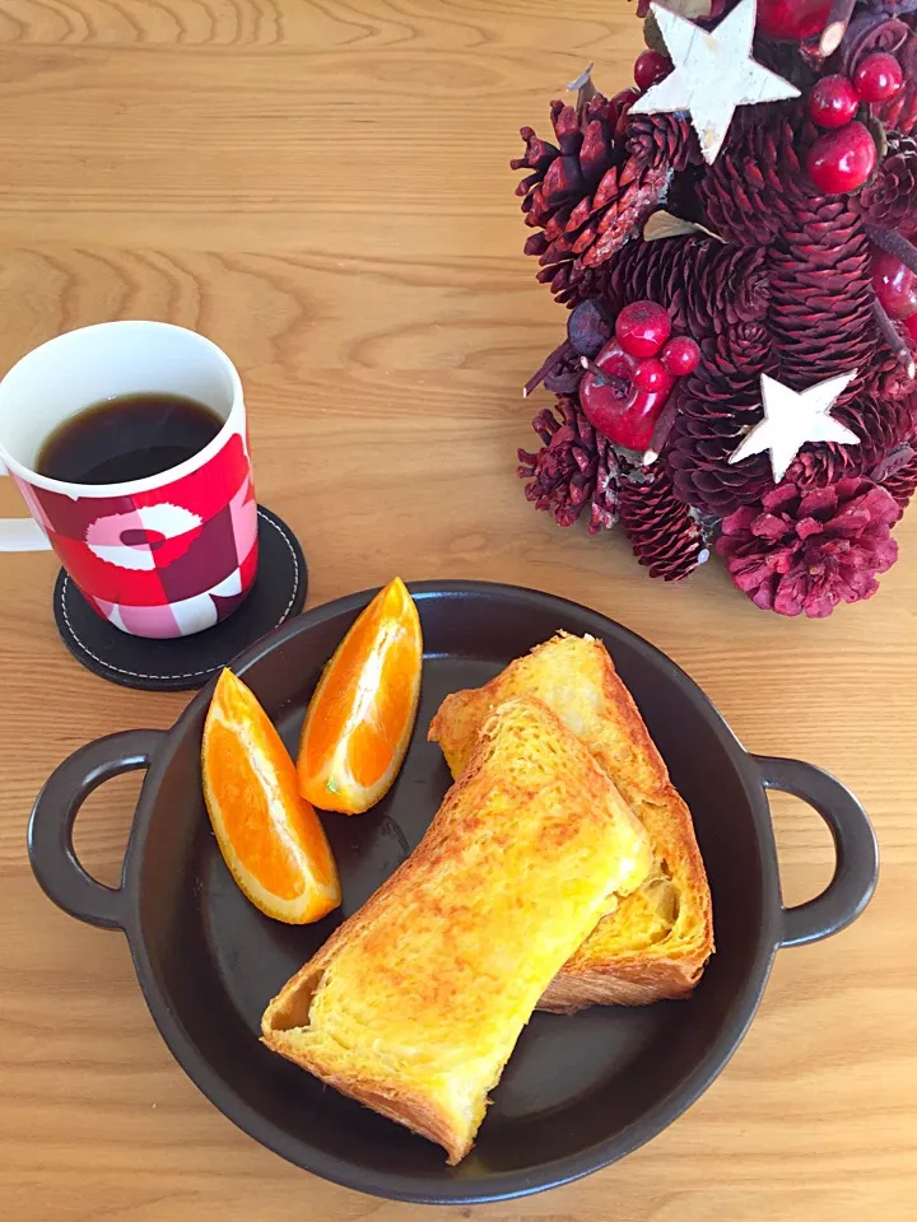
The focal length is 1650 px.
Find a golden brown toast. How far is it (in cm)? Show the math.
Pixel: (465, 931)
Opposite edges: (354, 1095), (587, 751)
Size in the image = √((587 - 354)² + (1095 - 751)²) = 415 px
True size ≈ 12.5 cm
Distance = focal length · true size / size in the image = 1650 · 12.5 / 415 = 49.7 cm
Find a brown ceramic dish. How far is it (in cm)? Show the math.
Pixel: (552, 1059)
Opposite edges: (49, 894), (851, 919)
Size in the image = √((851 - 49)² + (919 - 894)²) = 802 px
True size ≈ 24.7 cm
Distance = focal length · true size / size in the image = 1650 · 24.7 / 802 = 50.8 cm
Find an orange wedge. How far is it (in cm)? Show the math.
Pixel: (263, 811)
Opposite edges: (217, 684), (306, 923)
Size in the image = √((306 - 217)² + (923 - 684)²) = 255 px
True size ≈ 8.2 cm
Distance = focal length · true size / size in the image = 1650 · 8.2 / 255 = 53.1 cm
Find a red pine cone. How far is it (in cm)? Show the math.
Pixel: (587, 191)
Opposite edges: (552, 290), (618, 110)
Size in the image = √((618 - 552)² + (290 - 110)²) = 192 px
True size ≈ 6.1 cm
Distance = focal length · true size / size in the image = 1650 · 6.1 / 192 = 52.4 cm
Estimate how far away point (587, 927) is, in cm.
49.2
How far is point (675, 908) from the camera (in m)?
0.511
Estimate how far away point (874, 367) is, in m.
0.545
